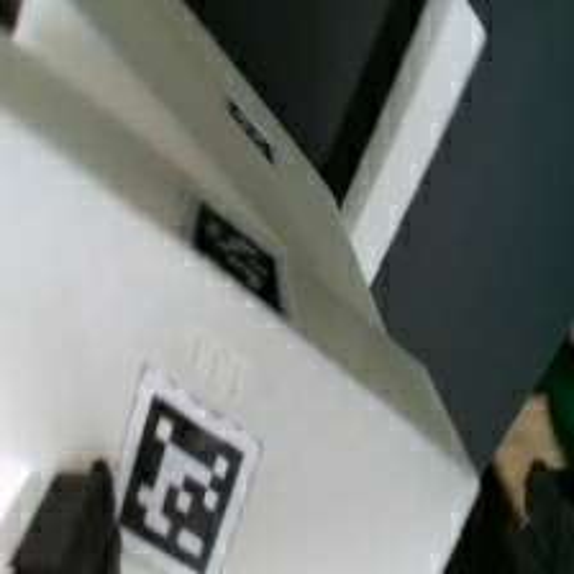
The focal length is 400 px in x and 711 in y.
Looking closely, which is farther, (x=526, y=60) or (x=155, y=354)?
(x=526, y=60)

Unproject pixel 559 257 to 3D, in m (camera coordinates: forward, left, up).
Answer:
(0.282, -0.187, 0.010)

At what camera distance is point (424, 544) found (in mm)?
96

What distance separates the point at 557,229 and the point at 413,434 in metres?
0.24

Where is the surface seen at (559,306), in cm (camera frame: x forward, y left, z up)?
(29.2, -19.3, -1.0)

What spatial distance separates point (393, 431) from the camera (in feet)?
0.29

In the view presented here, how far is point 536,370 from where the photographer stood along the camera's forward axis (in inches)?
11.88

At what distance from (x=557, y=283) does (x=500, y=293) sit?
4.3cm

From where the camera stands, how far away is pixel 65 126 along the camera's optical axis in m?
0.08

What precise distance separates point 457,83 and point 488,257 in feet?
0.30

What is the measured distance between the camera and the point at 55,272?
0.07m

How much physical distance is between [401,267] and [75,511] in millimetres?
232

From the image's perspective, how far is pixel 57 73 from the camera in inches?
3.63

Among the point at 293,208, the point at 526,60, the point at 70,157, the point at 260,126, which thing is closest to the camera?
the point at 70,157

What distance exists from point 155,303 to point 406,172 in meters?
0.17

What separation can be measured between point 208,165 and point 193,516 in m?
0.05

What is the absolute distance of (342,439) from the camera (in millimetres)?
88

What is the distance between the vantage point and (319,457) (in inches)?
3.50

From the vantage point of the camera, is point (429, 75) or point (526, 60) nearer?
point (429, 75)

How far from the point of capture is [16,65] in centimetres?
8.2

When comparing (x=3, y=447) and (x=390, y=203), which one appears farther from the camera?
(x=390, y=203)

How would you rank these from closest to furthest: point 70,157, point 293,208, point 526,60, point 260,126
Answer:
1. point 70,157
2. point 293,208
3. point 260,126
4. point 526,60

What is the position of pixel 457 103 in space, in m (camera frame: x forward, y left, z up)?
(0.250, -0.102, 0.062)
